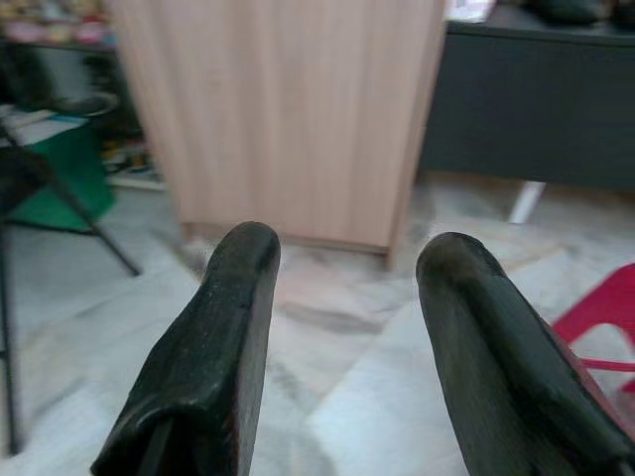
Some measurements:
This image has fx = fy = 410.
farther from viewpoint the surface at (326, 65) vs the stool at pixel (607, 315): surface at (326, 65)
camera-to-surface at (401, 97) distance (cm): 75.2
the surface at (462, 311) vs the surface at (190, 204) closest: surface at (462, 311)
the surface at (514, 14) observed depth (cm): 87.1
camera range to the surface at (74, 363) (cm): 87.7
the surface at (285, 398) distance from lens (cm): 83.8
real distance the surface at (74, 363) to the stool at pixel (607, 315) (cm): 100.0
